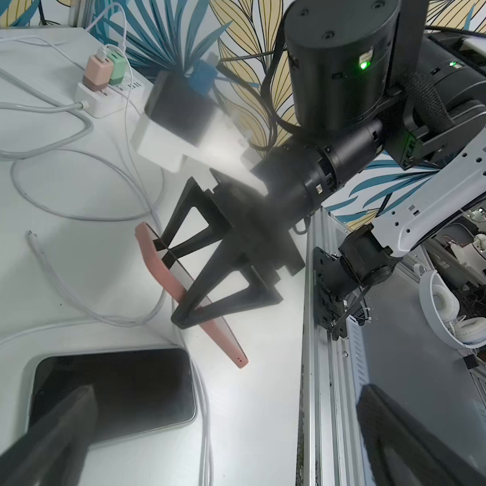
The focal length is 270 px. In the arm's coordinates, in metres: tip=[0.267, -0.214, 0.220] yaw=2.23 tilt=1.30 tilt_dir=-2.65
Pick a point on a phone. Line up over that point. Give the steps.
Phone: pixel (141, 382)
Where the gripper would land: (95, 476)
Gap right in the image ≈ 0.020 m
Gap up in the image ≈ 0.069 m
Image right, in the arm's axes = (cos(yaw), sin(yaw)) = (cos(2.23), sin(2.23)) = (-0.612, 0.790)
Image up, in the arm's axes = (-sin(yaw), cos(yaw)) = (-0.790, -0.612)
Move = gap right × image right + gap up × image up = 0.020 × (-0.612, 0.790) + 0.069 × (-0.790, -0.612) = (-0.067, -0.026) m
New position = tip + move = (0.267, -0.214) + (-0.067, -0.026) = (0.200, -0.240) m
Length of the move = √((-0.067)² + (-0.026)²) = 0.072 m
Lined up before the move (within 0.02 m)? 0.072 ≥ 0.02, so no
